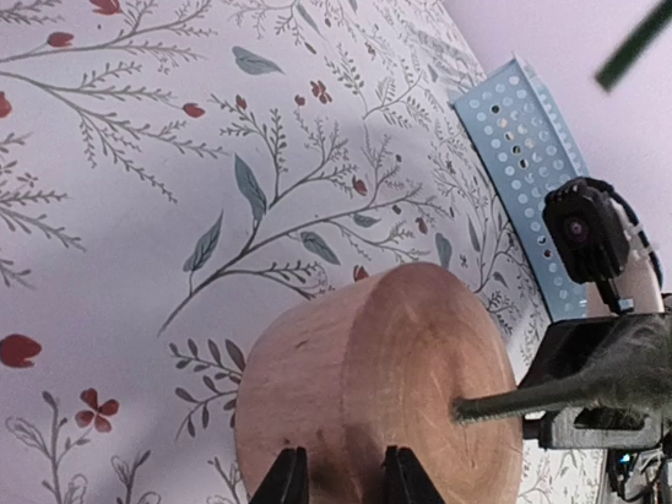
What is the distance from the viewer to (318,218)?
18.6 cm

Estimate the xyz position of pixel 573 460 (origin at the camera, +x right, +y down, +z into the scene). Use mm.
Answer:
(230, 203, 327)

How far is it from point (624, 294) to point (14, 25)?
0.306 metres

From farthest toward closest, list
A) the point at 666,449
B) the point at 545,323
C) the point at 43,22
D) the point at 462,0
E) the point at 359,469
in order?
1. the point at 462,0
2. the point at 666,449
3. the point at 545,323
4. the point at 43,22
5. the point at 359,469

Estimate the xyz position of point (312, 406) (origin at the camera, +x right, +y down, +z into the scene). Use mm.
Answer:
(-6, 39, 100)

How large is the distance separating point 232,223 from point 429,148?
202 mm

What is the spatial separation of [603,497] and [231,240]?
1.732 feet

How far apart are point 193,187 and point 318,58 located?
0.464 ft

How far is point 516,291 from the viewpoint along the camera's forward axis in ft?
1.119

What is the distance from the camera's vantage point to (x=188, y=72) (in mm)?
159

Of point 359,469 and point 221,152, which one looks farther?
point 221,152

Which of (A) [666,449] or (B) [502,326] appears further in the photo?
(A) [666,449]

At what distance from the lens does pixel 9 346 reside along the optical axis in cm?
8.3

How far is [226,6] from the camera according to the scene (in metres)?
0.193

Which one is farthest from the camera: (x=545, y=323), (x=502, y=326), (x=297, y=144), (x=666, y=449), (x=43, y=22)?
(x=666, y=449)

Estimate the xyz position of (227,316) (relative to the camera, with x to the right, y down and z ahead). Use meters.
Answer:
(-0.036, 0.022, 0.135)

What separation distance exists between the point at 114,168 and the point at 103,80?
0.037 meters

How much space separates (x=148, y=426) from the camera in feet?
0.337

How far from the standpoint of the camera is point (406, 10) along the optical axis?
0.425m

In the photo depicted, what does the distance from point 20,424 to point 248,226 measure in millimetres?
105

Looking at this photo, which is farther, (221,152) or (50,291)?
(221,152)

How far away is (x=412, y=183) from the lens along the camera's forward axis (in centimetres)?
26.5

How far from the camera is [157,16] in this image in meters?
0.156
